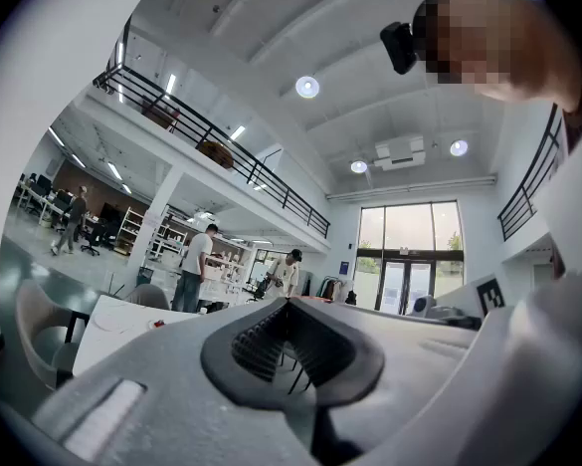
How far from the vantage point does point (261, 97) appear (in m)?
3.29

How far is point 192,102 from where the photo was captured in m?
3.55

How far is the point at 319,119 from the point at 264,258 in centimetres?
650.0

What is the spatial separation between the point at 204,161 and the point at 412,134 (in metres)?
5.18

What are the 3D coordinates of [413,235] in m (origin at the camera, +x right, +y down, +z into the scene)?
(4.136, 0.122, 4.281)

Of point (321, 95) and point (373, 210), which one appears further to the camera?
point (373, 210)

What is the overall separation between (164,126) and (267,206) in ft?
9.09

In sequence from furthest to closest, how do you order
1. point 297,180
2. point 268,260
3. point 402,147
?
point 268,260, point 297,180, point 402,147

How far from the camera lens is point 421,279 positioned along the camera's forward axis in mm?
3740

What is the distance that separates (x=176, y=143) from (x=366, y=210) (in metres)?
6.15

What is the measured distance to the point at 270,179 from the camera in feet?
12.40

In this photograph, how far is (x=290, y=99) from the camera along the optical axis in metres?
3.56

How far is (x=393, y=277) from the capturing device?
4.26 m

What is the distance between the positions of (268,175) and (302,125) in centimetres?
228.0

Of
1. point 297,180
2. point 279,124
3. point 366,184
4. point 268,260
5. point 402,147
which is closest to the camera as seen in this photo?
point 402,147

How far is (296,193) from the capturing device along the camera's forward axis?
4.52 m

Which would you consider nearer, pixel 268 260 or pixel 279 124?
pixel 279 124

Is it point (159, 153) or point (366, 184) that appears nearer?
point (159, 153)

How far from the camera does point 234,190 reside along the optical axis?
289.6 centimetres

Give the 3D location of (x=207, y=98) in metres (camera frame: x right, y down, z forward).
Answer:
(-2.758, -4.428, 3.481)

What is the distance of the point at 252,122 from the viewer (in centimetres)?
437.2

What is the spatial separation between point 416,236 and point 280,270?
474.8 centimetres

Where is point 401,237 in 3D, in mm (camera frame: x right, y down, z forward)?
(3792, 185, 4505)
